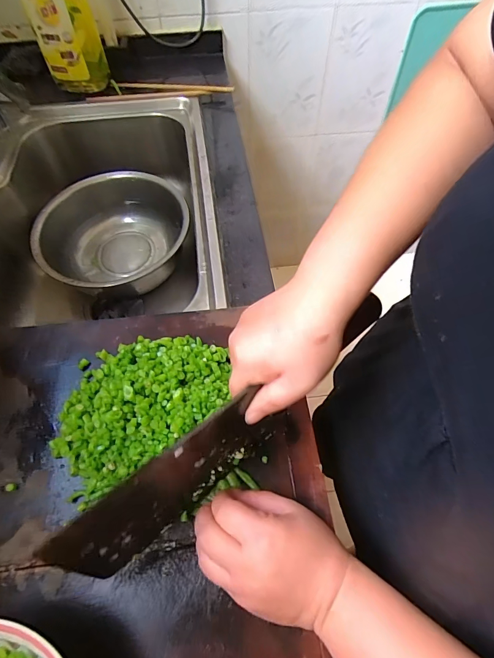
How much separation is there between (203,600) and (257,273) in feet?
1.19

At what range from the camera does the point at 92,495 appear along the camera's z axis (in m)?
0.31

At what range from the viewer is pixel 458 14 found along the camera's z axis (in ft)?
2.66

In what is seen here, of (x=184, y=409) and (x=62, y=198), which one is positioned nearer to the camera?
(x=184, y=409)

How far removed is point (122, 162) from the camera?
2.671 feet

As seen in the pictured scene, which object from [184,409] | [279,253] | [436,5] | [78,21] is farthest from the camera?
[279,253]

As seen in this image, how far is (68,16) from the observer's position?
651 mm

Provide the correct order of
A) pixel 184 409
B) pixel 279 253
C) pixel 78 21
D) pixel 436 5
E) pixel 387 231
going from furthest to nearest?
pixel 279 253 → pixel 436 5 → pixel 78 21 → pixel 184 409 → pixel 387 231

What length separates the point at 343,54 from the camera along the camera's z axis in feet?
2.81

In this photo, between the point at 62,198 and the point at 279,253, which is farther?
the point at 279,253

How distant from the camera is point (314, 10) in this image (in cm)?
81.6

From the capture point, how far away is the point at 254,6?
78.0 cm

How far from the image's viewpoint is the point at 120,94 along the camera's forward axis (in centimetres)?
74.1

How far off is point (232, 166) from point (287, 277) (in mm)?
978

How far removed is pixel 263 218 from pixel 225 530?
3.748ft

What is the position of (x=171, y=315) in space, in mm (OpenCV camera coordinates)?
(-87, -16, 405)

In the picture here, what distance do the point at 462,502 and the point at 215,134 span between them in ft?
2.23

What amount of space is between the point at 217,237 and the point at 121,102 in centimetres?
45.3

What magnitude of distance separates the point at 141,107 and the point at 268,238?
0.69 meters

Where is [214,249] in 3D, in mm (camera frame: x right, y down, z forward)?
(-46, -114, 505)

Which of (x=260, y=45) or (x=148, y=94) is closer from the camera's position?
(x=148, y=94)

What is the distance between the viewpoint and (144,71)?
33.63 inches

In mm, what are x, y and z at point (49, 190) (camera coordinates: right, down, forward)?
(-461, -323, 822)
